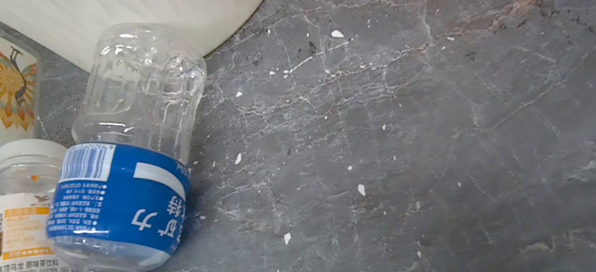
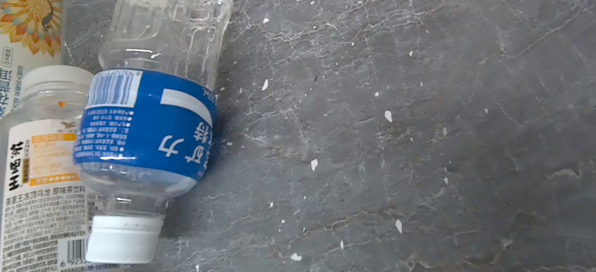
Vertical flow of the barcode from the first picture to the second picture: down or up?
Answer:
up
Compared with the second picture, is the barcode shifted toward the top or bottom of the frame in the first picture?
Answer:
bottom
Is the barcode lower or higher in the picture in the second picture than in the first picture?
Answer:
higher
